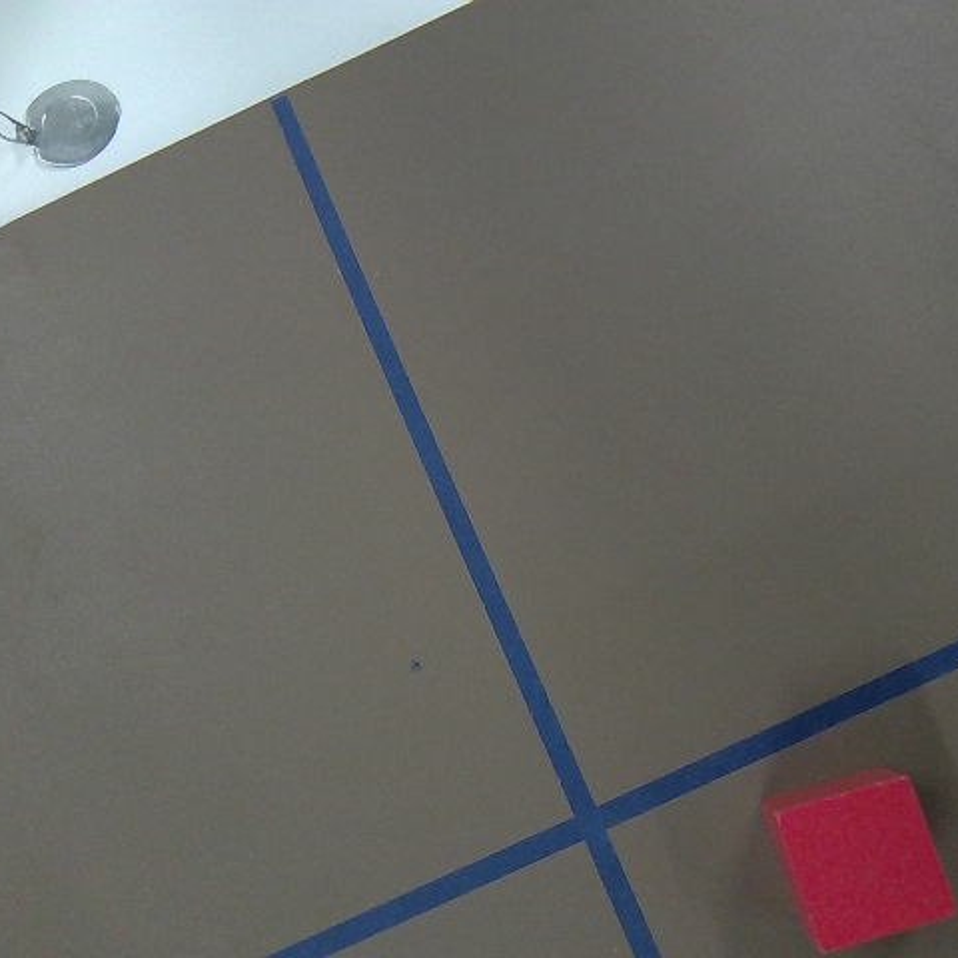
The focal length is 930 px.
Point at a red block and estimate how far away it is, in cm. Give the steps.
Position in the image: (855, 843)
Edges: (792, 882), (929, 832)
Apparent size = √((929 - 792)² + (882 - 832)²) = 146 px
True size ≈ 5.2 cm
Distance = focal length × true size / apparent size = 930 × 5.2 / 146 = 33.1 cm
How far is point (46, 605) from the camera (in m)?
0.450
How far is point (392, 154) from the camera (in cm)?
48.3
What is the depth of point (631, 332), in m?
0.443
